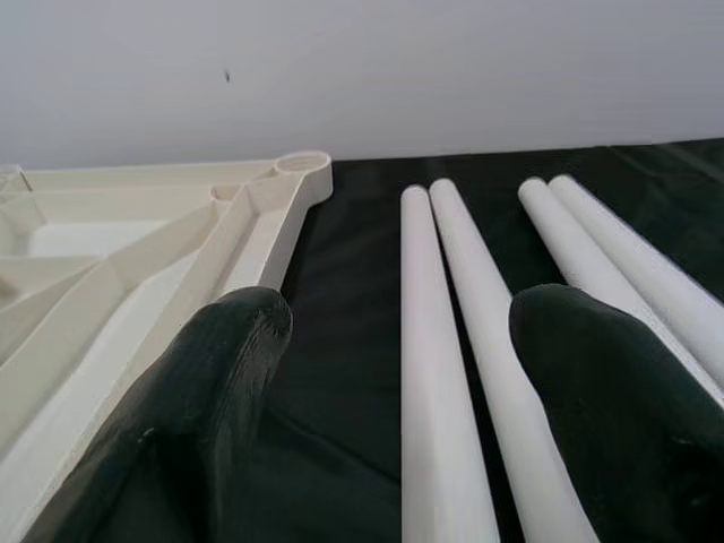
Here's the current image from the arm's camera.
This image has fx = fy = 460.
Comparing the surface at x=210, y=423 with the tabletop seen at x=353, y=362, the object at greater depth is the tabletop seen at x=353, y=362.
The distance between the lens and the surface at x=62, y=432 is 8 in.
Measured from the camera, the closer of the surface at x=260, y=360 and the surface at x=474, y=273 is the surface at x=260, y=360.
The z-distance from the camera to the surface at x=398, y=259 is 12 in.
The surface at x=429, y=316 has a depth from the camera of 9 in.
As the crow flies, the tabletop seen at x=353, y=362 to the surface at x=62, y=432 is 5 in.
